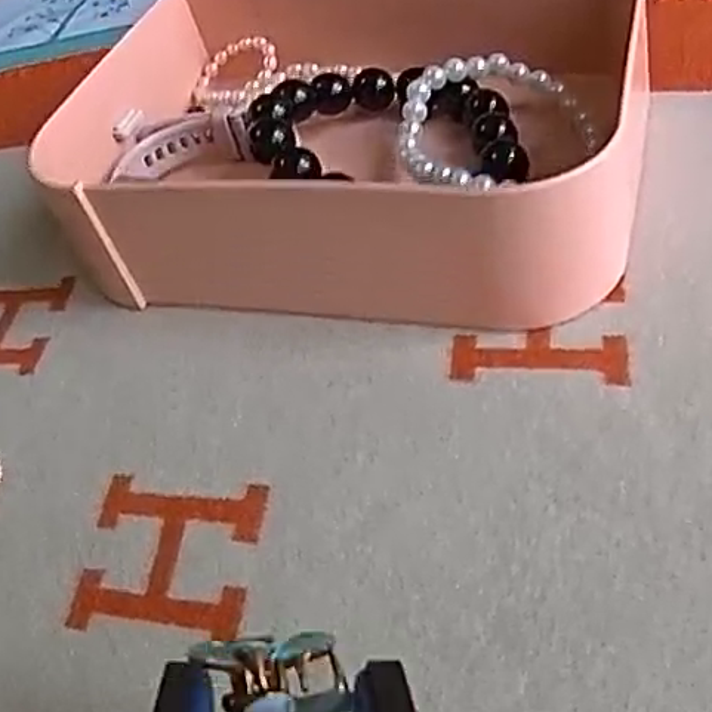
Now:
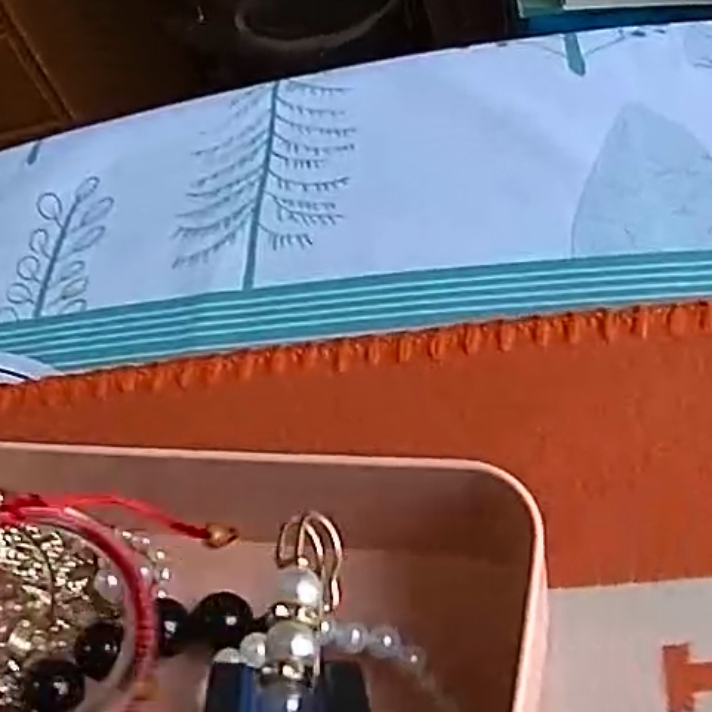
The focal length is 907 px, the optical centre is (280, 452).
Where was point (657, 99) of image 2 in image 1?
out of view
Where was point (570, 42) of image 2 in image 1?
out of view
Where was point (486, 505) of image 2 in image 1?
out of view
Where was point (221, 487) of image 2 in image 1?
[431, 0]
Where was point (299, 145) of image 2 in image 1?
out of view
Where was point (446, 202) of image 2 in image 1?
out of view
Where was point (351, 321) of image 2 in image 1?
out of view
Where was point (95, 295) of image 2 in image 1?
out of view
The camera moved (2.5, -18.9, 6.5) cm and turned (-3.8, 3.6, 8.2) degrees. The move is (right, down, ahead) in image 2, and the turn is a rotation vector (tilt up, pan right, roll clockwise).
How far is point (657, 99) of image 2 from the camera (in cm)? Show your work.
Match in image 1: out of view, so can't triangulate
Estimated depth ≈ 27.4 cm
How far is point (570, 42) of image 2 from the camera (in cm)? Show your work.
Match in image 1: out of view, so can't triangulate
Estimated depth ≈ 30.2 cm
